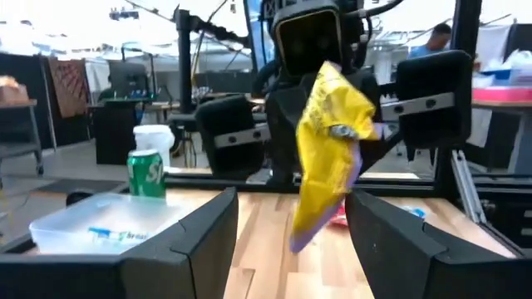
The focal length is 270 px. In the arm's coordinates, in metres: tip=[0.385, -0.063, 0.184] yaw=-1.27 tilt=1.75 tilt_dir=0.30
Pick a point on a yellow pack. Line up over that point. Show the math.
Yellow pack: pixel (338, 106)
Going straight down, the gripper lands at: (293, 198)
Gap right in the image ≈ 0.015 m
Gap up in the image ≈ -0.003 m
Image right, in the arm's axes = (cos(yaw), sin(yaw)) = (cos(-1.27), sin(-1.27)) = (0.296, -0.955)
Image up, in the arm's axes = (-sin(yaw), cos(yaw)) = (0.955, 0.296)
Move = gap right × image right + gap up × image up = 0.015 × (0.296, -0.955) + (-0.003) × (0.955, 0.296) = (0.002, -0.015) m
Target = tip + move = (0.385, -0.063) + (0.002, -0.015) = (0.387, -0.078) m
Length of the move = √(0.002² + (-0.015)²) = 0.015 m
Lined up before moving (within 0.02 m)? 0.015 < 0.02, so yes
